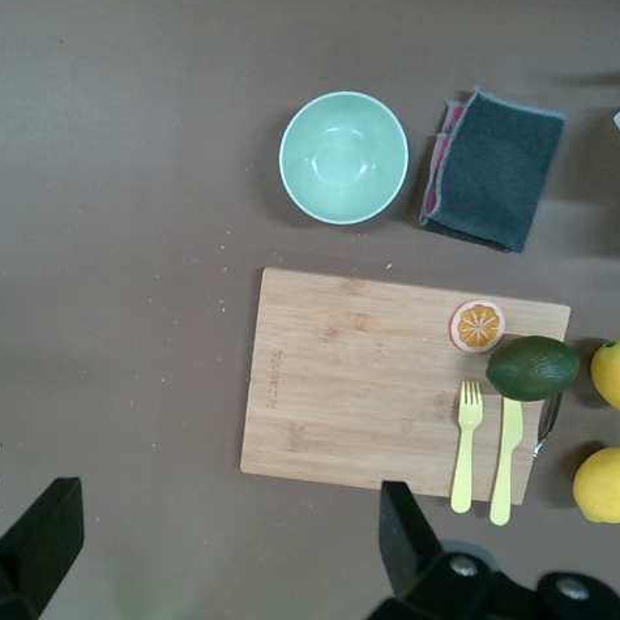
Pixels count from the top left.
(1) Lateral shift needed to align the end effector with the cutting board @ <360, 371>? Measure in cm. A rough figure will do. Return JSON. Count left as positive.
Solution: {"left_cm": -11}
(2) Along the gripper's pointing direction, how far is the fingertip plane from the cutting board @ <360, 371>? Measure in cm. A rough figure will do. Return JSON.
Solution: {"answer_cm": 38}
